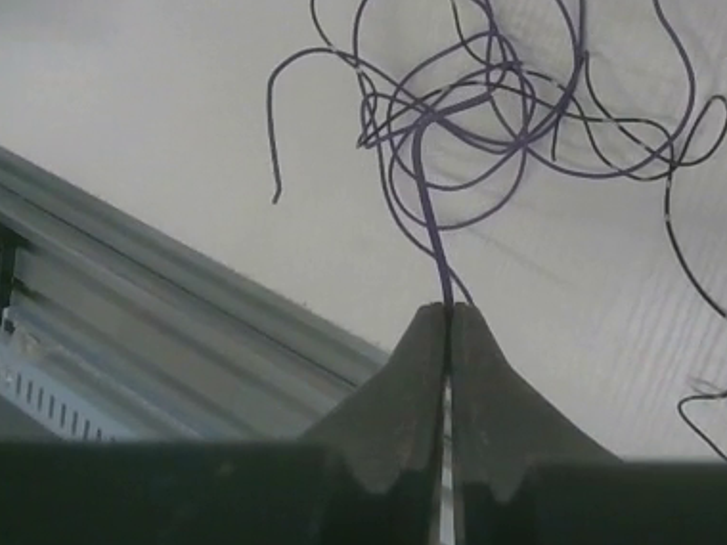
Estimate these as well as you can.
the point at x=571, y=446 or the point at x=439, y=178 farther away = point at x=439, y=178
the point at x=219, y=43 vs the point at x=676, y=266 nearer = point at x=676, y=266
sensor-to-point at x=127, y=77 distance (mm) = 426
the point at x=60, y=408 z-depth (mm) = 513
